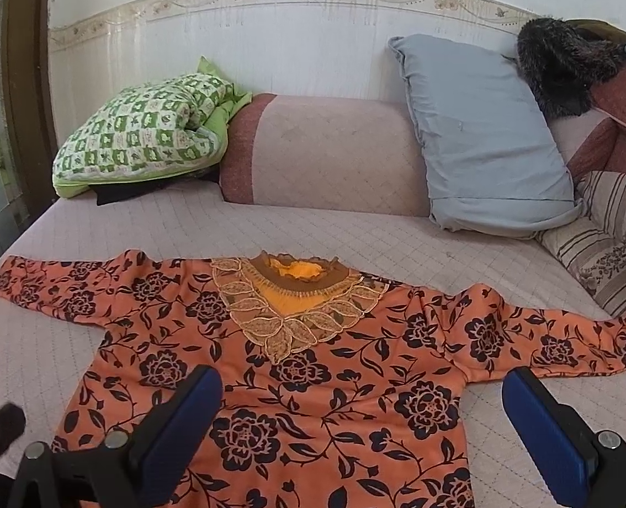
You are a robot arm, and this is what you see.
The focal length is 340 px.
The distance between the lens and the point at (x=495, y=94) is 27.3 inches.
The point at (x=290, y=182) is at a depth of 31.1 inches.
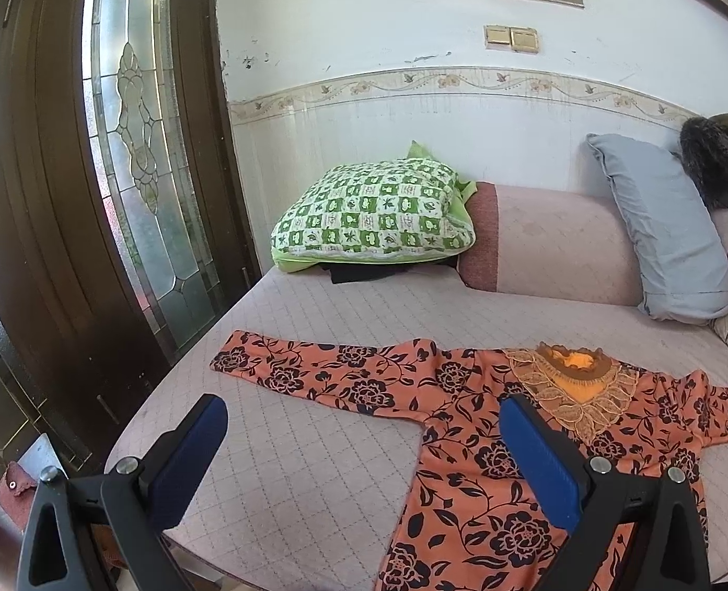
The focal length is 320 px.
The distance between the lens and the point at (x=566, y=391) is 17.6 inches.
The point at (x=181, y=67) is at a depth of 30.2 inches.
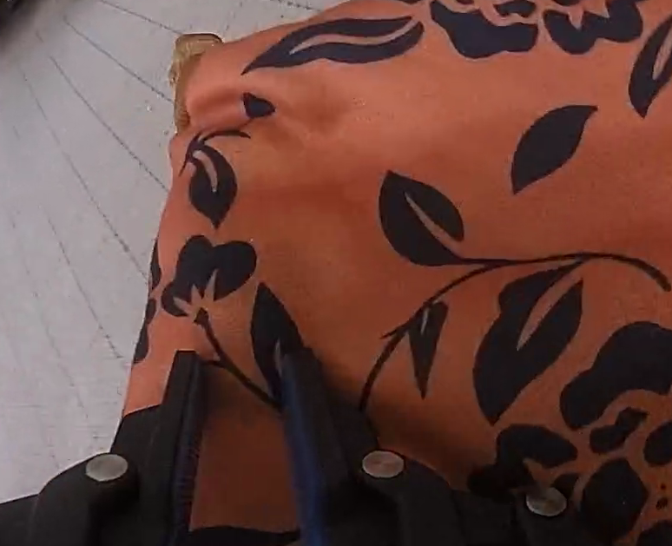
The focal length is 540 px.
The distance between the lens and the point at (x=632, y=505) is 3.2 inches.
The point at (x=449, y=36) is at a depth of 5.0 inches.
